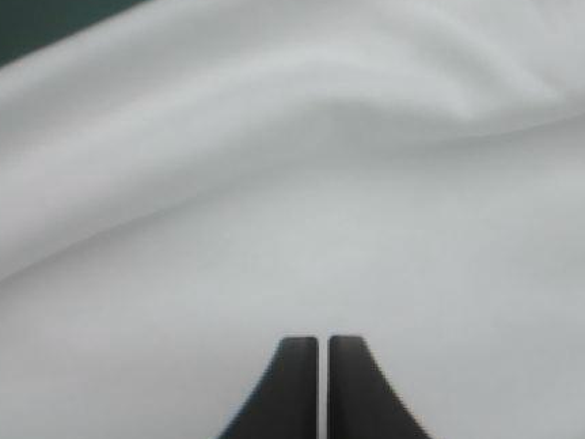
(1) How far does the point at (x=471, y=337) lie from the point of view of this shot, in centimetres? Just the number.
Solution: 18.4
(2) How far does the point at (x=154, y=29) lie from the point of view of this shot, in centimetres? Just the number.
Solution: 18.4
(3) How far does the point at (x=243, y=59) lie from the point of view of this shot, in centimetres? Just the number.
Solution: 18.7
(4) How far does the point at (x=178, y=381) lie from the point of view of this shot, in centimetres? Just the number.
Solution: 17.3
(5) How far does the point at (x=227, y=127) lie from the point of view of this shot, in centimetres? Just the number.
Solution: 18.1
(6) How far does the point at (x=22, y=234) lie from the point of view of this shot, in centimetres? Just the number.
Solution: 17.3
